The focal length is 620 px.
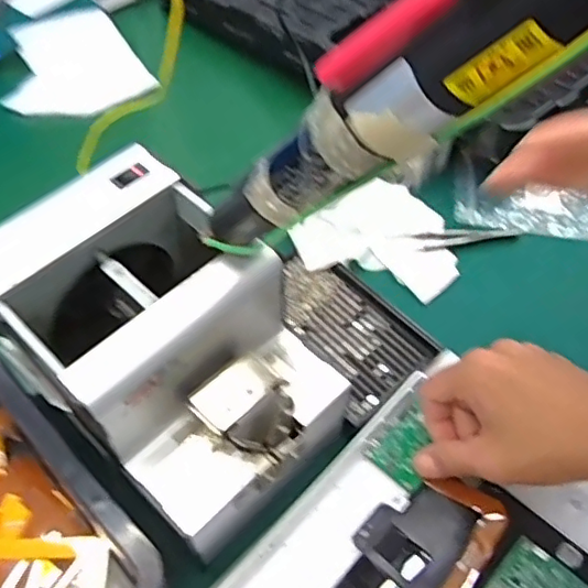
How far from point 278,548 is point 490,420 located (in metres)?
0.145

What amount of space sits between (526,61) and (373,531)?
29.4cm

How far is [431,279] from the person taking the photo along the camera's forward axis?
0.495 meters

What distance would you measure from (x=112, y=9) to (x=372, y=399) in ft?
1.953

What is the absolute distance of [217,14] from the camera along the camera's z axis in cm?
67.4

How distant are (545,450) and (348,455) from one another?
122mm

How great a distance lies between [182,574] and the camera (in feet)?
1.204

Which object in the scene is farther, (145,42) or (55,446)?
(145,42)

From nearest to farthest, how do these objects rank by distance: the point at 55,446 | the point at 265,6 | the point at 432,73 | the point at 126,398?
the point at 432,73 → the point at 126,398 → the point at 55,446 → the point at 265,6

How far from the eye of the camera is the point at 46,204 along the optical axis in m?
0.342

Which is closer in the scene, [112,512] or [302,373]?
[112,512]

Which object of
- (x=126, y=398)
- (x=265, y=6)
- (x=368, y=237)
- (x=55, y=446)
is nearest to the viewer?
(x=126, y=398)

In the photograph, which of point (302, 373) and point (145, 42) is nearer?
point (302, 373)

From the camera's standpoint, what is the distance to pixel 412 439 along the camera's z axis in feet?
1.318

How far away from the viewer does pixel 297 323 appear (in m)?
0.451

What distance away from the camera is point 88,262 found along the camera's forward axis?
1.112ft

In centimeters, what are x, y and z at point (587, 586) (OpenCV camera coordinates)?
(16.7, 16.6, 34.4)

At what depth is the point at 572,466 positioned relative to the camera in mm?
318

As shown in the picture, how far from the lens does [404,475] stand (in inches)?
15.27

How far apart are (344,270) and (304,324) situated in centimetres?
5.6

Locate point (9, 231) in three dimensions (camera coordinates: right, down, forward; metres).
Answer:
(-0.151, -0.033, 0.330)

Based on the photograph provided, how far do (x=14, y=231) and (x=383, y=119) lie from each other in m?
0.225

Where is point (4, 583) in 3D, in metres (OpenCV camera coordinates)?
(-0.168, 0.168, 0.351)
